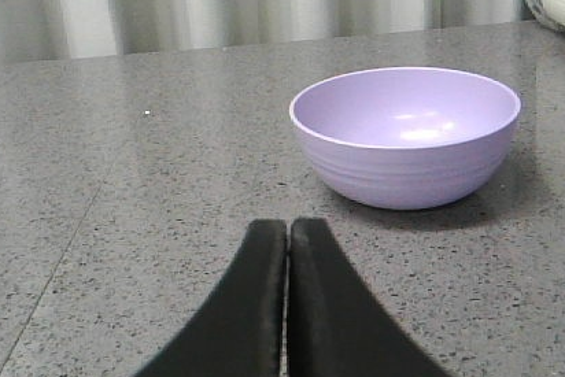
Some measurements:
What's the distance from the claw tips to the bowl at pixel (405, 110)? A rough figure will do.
36 centimetres

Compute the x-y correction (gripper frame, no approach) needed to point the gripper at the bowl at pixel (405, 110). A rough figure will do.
right by 8 centimetres, then down by 10 centimetres

